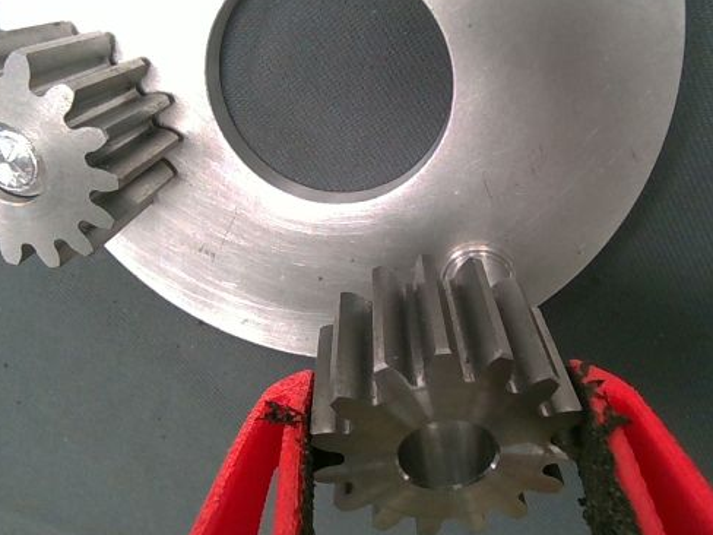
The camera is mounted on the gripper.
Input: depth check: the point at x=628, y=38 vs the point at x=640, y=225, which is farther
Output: The more distant is the point at x=640, y=225.
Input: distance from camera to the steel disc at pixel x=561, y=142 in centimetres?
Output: 11.2 centimeters.
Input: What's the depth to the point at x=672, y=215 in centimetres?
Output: It's 12.4 centimeters away.
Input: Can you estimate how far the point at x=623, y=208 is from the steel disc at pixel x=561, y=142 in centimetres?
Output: They're about 2.1 centimeters apart.
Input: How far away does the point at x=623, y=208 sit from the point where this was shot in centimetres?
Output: Somewhere near 11.7 centimeters.
